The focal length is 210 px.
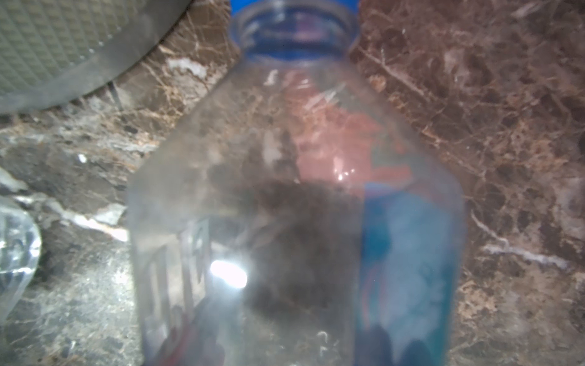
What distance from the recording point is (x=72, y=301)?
0.092 meters

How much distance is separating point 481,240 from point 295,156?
100mm

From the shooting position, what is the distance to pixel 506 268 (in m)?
0.109

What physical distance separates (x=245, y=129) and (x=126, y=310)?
0.096 meters

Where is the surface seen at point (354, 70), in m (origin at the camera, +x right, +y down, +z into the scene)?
(0.027, -0.046, 0.094)

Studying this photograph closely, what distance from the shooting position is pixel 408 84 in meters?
0.096

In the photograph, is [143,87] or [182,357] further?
[143,87]

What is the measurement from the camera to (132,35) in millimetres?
74

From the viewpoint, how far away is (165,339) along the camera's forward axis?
9.8cm

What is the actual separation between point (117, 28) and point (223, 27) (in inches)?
1.43

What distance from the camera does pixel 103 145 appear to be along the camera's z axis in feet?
0.287

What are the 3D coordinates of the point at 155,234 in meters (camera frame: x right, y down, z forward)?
(-0.062, 0.022, 0.093)

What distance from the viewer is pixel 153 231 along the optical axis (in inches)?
3.65

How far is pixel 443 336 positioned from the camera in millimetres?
110

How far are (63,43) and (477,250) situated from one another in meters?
0.181

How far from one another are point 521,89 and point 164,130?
161 millimetres

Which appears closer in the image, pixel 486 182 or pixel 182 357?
pixel 182 357

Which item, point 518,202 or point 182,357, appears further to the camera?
point 518,202

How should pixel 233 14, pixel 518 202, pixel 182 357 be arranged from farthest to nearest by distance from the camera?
pixel 518 202
pixel 233 14
pixel 182 357

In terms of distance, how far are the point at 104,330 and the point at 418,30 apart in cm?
19.0

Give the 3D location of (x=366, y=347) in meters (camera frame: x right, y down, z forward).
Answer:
(0.026, 0.055, 0.074)

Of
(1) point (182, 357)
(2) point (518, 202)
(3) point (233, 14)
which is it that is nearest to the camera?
(1) point (182, 357)

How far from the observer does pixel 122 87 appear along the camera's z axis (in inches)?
3.39
